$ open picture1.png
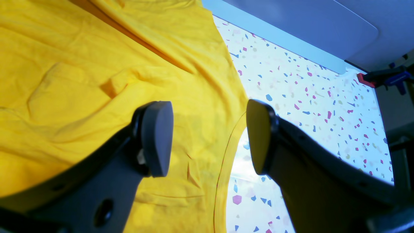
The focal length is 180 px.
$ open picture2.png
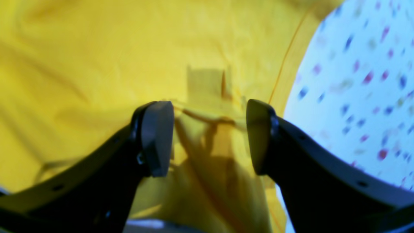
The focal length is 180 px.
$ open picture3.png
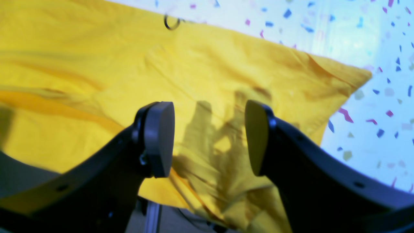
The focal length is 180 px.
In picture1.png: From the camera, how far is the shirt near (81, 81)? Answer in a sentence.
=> The shirt near (81, 81) lies at roughly 23.2 cm from the camera.
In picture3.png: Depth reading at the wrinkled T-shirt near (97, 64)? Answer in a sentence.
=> Seen from the camera, the wrinkled T-shirt near (97, 64) lies at a depth of 22.0 cm.
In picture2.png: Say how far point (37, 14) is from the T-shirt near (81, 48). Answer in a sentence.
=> The 3D distance between point (37, 14) and the T-shirt near (81, 48) comes to 3.3 cm.
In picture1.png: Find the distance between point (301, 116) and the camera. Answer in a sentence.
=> From the lens, point (301, 116) is about 36.7 cm away.
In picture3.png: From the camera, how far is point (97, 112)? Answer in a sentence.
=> The distance between the lens and point (97, 112) is 22.3 cm.
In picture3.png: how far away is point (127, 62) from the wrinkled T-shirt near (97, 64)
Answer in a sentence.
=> Point (127, 62) lies at a distance from the wrinkled T-shirt near (97, 64) of about 3.8 cm.
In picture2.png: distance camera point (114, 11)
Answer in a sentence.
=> The image puts point (114, 11) at a depth of 13.3 cm.
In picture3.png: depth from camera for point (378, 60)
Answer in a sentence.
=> The depth of point (378, 60) is 21.1 cm.
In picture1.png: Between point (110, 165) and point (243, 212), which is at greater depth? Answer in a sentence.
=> As for point (110, 165) and point (243, 212), the farther away is point (243, 212).
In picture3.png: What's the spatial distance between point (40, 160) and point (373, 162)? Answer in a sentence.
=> Measured point to point, point (40, 160) and point (373, 162) are 41.1 cm apart.
